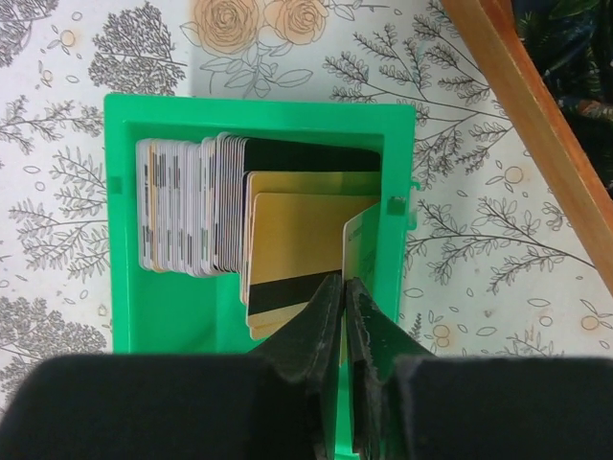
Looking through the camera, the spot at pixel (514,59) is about 15.5 cm away.
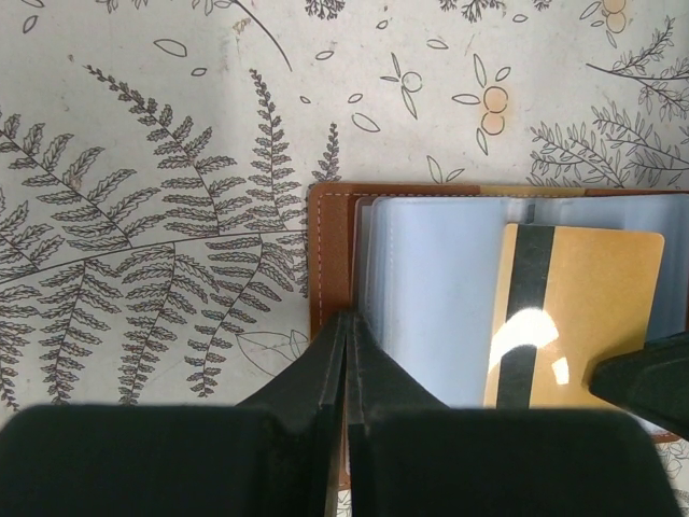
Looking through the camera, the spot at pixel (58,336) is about 13.2 cm away.
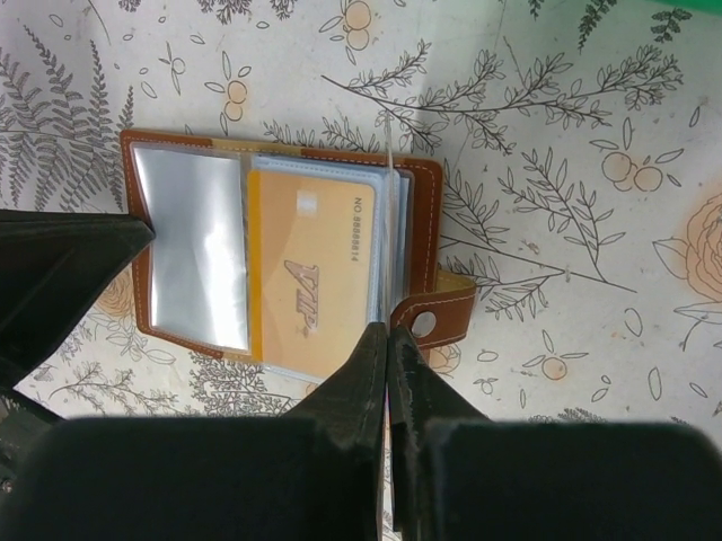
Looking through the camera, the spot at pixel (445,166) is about 17.9 cm away.
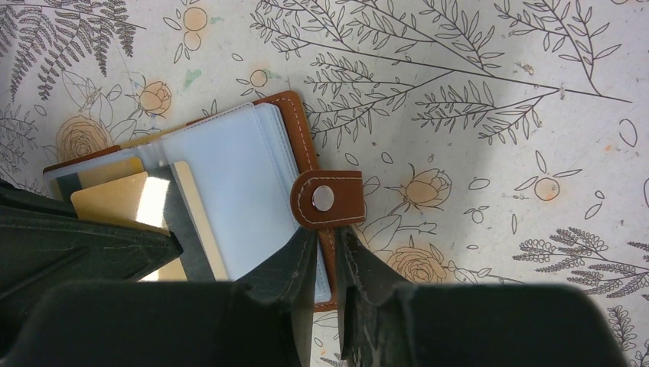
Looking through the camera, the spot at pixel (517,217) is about 13.6 cm away.
